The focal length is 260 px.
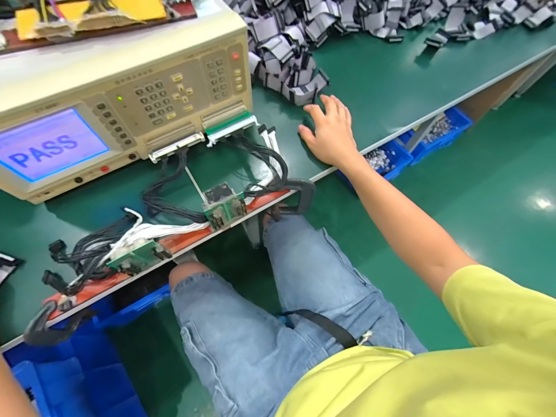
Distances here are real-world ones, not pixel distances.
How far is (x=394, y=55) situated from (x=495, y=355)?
745 millimetres

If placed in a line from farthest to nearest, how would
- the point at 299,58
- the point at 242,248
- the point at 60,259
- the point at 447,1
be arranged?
the point at 242,248
the point at 447,1
the point at 299,58
the point at 60,259

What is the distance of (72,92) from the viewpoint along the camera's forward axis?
0.331 metres

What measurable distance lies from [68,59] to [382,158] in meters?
1.301

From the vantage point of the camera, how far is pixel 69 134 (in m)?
0.374

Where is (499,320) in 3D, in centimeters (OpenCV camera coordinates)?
(24.5, 12.5, 28.3)

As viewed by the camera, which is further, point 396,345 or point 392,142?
point 392,142

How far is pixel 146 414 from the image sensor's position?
0.926m

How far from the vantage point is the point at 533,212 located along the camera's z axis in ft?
5.786

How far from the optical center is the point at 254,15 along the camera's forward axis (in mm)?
623

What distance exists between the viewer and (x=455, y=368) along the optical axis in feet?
0.871

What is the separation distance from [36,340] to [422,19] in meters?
1.071

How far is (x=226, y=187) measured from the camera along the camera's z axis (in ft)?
1.278

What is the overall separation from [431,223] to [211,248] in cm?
96.6

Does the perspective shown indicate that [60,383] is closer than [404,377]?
No

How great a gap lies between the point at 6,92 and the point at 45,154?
8.7 cm

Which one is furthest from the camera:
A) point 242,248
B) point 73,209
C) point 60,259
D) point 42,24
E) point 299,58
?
point 242,248

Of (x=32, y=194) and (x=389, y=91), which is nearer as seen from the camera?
(x=32, y=194)

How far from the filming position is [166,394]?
1.001 metres

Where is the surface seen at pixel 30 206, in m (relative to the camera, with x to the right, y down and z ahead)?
(-0.425, -0.003, 0.438)

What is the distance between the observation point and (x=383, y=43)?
69.8 centimetres

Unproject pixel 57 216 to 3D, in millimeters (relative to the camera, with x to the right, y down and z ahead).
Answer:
(-379, 14, 438)

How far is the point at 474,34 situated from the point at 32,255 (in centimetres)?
114.5
